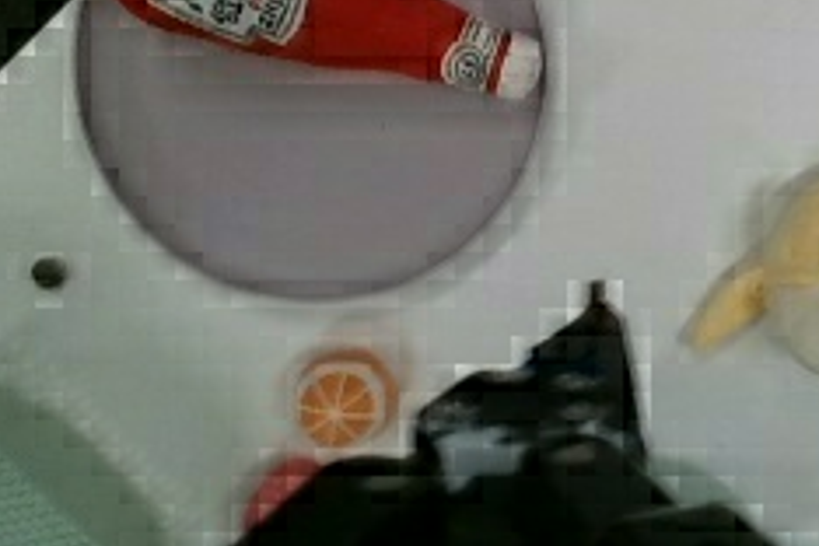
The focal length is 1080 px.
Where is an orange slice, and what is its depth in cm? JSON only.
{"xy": [344, 397], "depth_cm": 58.8}
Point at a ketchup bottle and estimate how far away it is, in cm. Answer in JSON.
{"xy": [309, 12], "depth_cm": 54.0}
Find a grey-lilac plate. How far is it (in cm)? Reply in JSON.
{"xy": [162, 183], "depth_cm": 58.5}
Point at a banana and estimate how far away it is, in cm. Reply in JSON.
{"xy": [810, 264], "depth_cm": 58.9}
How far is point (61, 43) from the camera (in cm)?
58.2
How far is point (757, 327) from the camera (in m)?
0.597
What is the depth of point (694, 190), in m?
0.594
